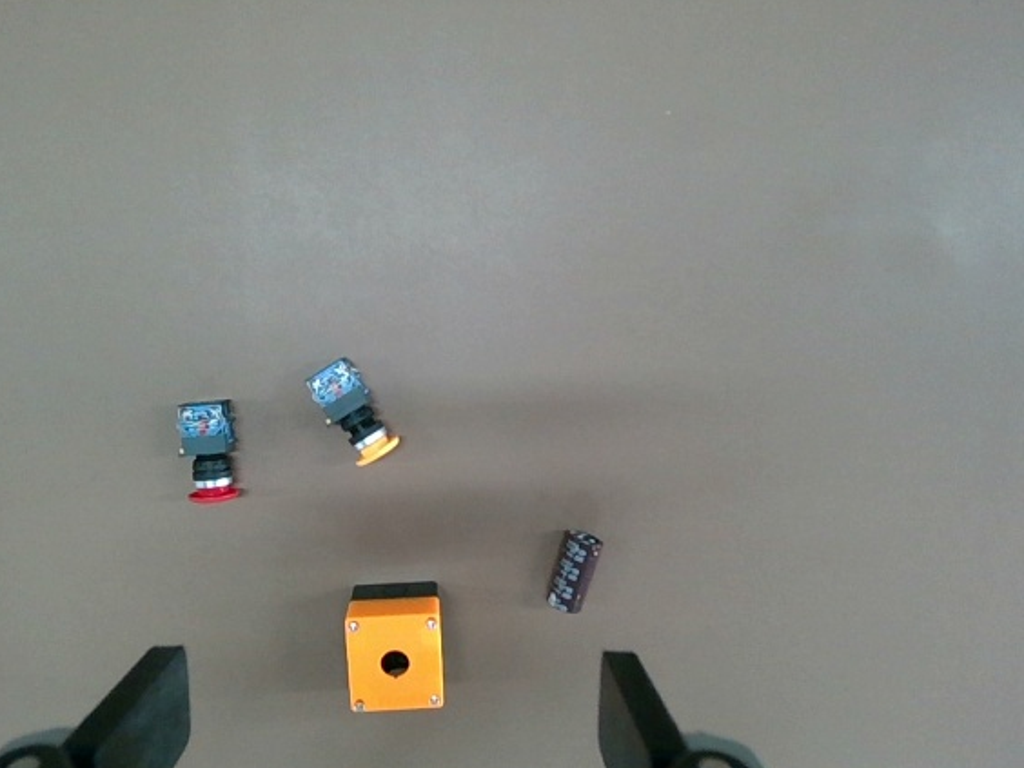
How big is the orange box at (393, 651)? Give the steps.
Actual span ≈ 9.6 cm
Edge pixels: (392, 583), (395, 708)
Span in the image = √((395 - 392)² + (708 - 583)²) = 125 px
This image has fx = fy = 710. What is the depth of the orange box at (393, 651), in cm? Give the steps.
Distance from the camera = focal length × actual span / span in the image = 710 × 9.6 / 125 = 54.5 cm
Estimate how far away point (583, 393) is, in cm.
56.3
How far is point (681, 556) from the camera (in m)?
0.590
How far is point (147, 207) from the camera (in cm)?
52.7
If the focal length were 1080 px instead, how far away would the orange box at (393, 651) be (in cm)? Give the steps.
Distance from the camera = focal length × actual span / span in the image = 1080 × 9.6 / 125 = 82.9 cm
